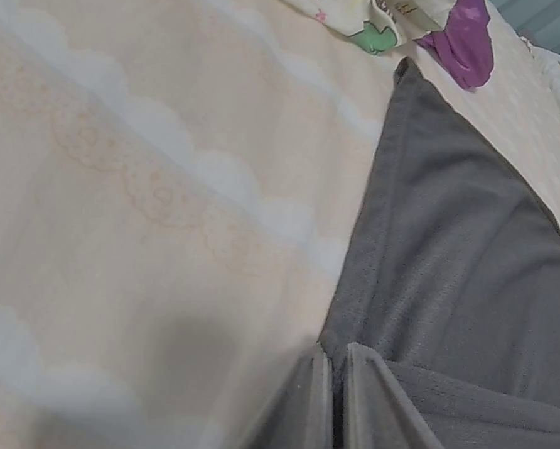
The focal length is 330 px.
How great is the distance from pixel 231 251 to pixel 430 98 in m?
0.173

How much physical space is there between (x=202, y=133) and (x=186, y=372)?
0.077 meters

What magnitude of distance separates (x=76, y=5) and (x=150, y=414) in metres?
0.138

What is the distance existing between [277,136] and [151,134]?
50 millimetres

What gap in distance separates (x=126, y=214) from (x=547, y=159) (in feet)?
1.745

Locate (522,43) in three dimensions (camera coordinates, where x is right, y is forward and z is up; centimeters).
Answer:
(79.8, 79.7, 59.6)

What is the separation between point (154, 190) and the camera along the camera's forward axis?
0.099 metres

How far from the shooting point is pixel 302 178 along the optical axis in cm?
12.9

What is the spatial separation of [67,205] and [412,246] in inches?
5.37

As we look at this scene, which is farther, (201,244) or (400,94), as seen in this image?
(400,94)

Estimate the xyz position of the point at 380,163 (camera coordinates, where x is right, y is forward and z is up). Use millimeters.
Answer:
(50, 155, 30)

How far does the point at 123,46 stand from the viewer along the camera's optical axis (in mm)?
105

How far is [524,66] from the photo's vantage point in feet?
1.942

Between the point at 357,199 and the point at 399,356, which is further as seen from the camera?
the point at 357,199

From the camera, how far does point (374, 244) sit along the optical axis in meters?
0.133

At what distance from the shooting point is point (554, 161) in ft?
1.336

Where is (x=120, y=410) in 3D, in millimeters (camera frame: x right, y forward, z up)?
(-41, 76, -47)

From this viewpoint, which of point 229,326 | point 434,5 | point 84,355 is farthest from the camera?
point 434,5

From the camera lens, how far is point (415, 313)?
0.434 ft

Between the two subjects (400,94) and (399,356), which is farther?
(400,94)

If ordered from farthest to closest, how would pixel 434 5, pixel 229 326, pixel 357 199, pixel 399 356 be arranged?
1. pixel 434 5
2. pixel 357 199
3. pixel 399 356
4. pixel 229 326

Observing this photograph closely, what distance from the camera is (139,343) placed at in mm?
84

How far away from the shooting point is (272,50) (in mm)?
143
